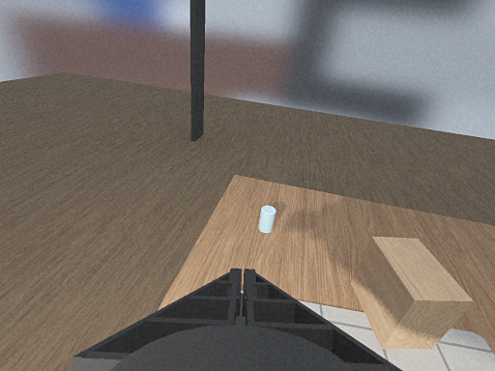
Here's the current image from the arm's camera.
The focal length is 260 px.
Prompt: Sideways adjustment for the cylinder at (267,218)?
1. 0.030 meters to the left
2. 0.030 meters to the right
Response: 2.

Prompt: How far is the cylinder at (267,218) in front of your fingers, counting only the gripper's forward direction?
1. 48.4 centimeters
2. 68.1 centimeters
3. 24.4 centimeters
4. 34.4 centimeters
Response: 3.

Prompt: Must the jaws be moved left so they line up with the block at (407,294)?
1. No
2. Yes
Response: 1.

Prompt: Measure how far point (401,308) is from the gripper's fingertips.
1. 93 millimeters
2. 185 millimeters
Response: 2.

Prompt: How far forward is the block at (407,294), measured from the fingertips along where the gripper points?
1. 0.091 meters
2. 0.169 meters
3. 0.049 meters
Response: 1.

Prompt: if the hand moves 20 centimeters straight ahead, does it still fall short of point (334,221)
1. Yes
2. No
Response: 1.

